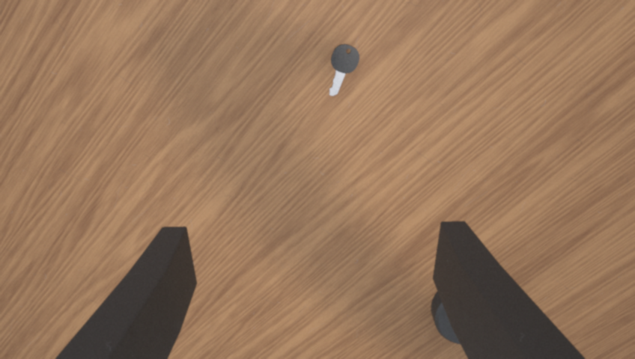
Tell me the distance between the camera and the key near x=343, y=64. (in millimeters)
339 mm.
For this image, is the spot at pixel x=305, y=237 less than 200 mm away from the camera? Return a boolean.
False
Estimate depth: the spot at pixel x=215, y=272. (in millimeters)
438 mm.
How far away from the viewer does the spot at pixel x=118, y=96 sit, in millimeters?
350 mm.
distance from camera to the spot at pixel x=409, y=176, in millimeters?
390 mm.
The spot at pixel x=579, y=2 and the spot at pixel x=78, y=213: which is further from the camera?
The spot at pixel x=78, y=213.
